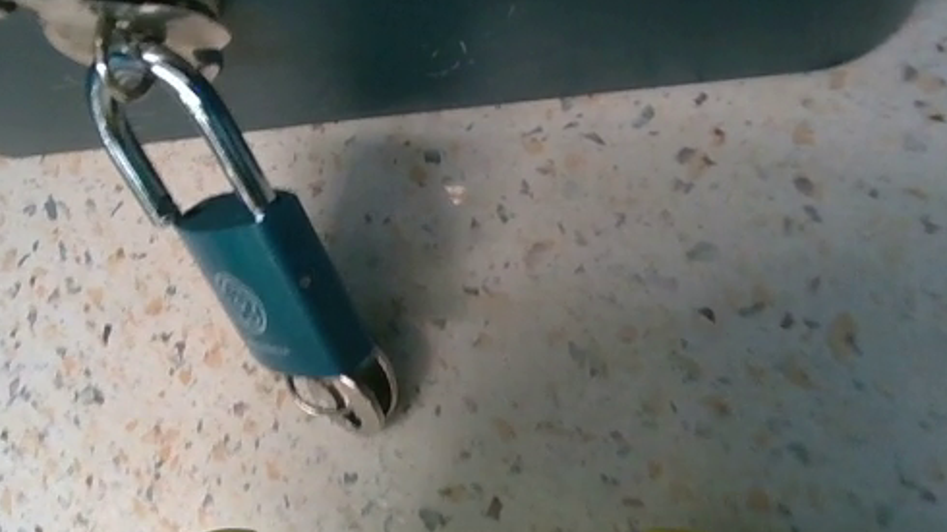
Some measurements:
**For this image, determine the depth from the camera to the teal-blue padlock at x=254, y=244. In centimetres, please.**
around 9 cm

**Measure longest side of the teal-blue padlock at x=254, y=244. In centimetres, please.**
around 6 cm

